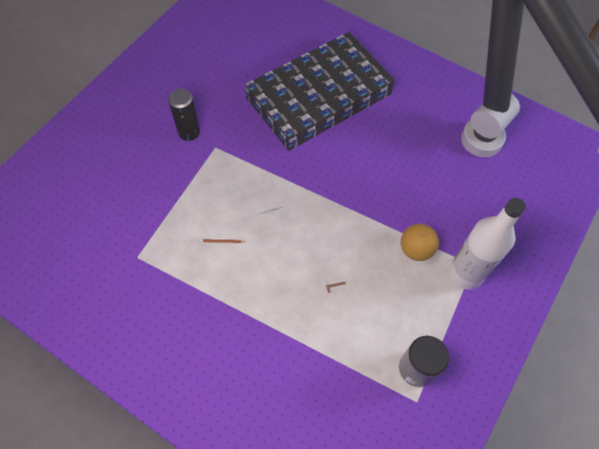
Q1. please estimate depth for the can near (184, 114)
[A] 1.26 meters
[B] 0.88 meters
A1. A

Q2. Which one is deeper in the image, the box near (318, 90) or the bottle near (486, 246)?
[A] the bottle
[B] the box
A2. B

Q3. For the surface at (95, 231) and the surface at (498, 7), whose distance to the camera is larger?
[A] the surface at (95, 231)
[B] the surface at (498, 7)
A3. A

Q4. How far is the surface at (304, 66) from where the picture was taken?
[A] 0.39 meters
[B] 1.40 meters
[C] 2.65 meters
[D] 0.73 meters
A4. B

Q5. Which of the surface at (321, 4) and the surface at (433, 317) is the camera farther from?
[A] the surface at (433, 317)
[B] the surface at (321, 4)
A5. B

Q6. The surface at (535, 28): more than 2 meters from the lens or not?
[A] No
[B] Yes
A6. B

